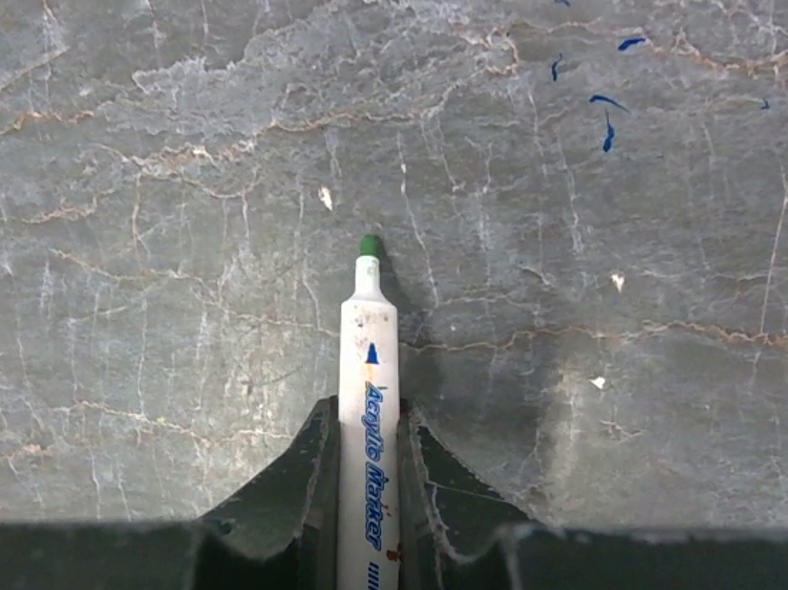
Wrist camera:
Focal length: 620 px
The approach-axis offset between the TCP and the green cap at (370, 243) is 32 mm.
